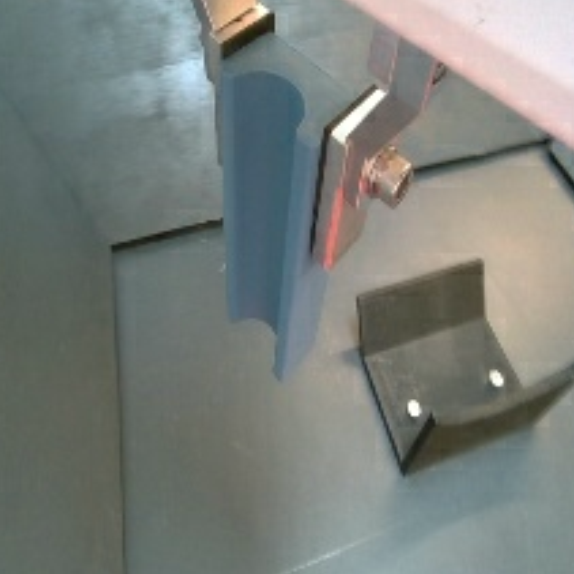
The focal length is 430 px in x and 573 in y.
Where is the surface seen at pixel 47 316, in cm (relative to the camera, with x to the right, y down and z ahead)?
(-18.2, 1.7, 31.2)

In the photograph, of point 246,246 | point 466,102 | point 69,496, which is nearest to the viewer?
point 246,246

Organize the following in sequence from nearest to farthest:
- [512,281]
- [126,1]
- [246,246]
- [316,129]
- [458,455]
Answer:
[316,129]
[246,246]
[458,455]
[126,1]
[512,281]

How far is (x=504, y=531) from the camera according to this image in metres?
0.32

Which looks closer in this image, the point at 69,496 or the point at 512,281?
the point at 69,496

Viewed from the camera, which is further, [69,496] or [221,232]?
[221,232]

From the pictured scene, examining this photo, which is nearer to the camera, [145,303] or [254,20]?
[254,20]

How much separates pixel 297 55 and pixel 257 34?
0.01 meters

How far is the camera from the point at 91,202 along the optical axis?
395mm

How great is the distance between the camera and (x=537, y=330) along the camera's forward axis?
39.9cm

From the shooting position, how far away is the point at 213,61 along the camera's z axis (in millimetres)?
129

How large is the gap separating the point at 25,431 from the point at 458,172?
45.7 cm

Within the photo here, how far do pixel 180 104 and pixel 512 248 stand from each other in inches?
13.70

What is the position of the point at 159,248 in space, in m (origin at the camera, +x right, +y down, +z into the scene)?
(-0.127, -0.028, 0.416)

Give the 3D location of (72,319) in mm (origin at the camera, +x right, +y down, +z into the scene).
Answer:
(-172, 20, 330)

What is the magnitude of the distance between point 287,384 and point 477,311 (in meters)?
0.18

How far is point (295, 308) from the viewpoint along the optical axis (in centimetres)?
15.6

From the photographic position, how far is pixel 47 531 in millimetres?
249

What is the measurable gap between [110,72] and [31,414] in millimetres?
245

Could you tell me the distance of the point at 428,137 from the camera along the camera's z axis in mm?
476

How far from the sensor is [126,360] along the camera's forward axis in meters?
0.36

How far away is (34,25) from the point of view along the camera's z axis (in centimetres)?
36.8

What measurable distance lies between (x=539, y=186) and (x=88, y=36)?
486 mm
